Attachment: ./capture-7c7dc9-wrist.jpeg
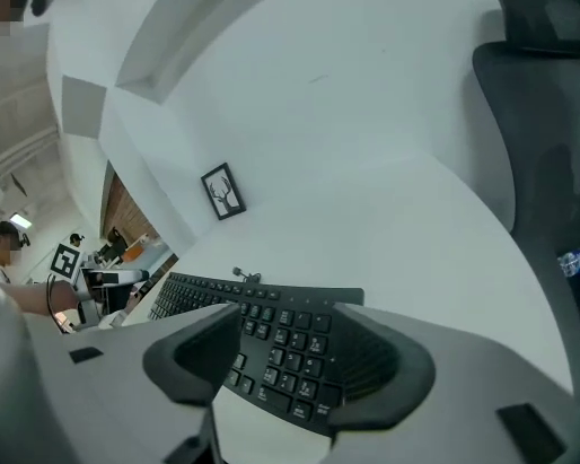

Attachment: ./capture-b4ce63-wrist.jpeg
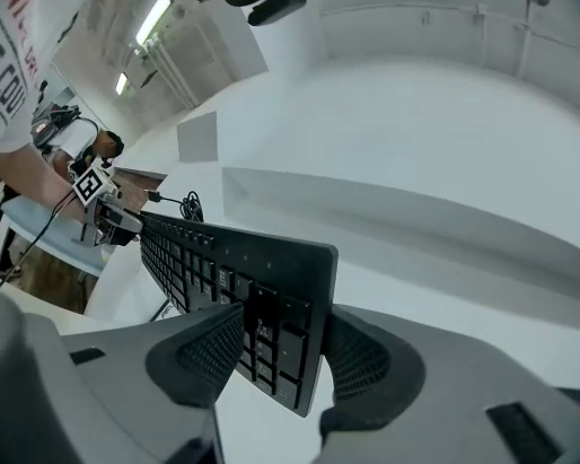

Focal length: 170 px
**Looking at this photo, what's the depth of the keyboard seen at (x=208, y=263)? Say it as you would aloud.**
twelve centimetres

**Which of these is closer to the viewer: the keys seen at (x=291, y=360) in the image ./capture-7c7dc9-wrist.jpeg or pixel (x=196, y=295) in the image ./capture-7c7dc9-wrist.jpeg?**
the keys seen at (x=291, y=360) in the image ./capture-7c7dc9-wrist.jpeg

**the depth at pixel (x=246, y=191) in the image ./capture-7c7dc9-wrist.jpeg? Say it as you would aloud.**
sixty-four centimetres

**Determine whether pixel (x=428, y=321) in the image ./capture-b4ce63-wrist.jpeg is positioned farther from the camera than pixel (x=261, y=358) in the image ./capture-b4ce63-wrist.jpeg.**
yes

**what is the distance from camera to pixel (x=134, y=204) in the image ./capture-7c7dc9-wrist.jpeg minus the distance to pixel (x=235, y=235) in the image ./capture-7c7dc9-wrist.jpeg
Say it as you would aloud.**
sixty-nine centimetres

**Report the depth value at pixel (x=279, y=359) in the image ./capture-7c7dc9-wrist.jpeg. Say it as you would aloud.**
fifteen centimetres

